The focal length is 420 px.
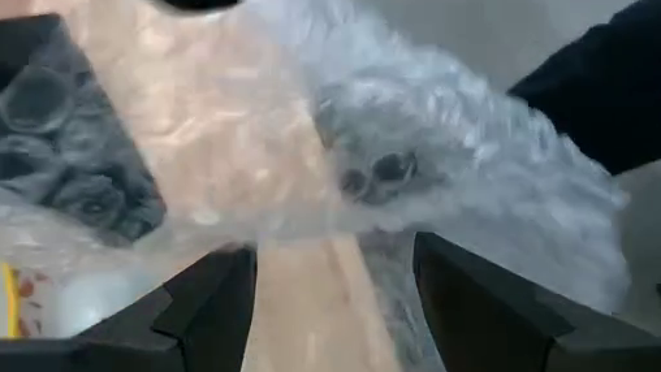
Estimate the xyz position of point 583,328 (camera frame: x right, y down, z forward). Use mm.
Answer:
(36, 21, 63)

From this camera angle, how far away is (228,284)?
7.6 cm

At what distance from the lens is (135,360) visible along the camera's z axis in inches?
1.69

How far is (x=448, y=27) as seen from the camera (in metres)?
1.17

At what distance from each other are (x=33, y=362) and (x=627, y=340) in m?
0.07

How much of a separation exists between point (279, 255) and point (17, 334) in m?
0.14

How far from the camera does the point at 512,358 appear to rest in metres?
0.07

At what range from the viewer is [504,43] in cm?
112.8

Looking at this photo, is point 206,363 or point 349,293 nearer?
point 206,363

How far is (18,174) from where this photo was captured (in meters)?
0.08

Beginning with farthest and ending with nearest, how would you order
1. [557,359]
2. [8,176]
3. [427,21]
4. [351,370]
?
[427,21], [351,370], [8,176], [557,359]

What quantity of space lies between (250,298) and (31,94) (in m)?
0.07

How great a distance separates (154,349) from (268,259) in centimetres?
16.7

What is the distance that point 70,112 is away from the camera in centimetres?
9.3

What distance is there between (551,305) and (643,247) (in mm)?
1044

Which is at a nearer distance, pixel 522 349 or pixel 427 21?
pixel 522 349

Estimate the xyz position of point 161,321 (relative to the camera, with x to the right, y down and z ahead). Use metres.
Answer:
(-0.025, 0.020, 0.060)

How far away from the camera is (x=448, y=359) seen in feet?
0.30

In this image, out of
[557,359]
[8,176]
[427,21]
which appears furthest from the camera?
[427,21]

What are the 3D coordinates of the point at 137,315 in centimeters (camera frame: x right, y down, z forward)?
(-2.9, 2.0, 6.2)

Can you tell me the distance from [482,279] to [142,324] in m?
0.06

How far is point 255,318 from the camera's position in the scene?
201mm

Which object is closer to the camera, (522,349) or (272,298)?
(522,349)
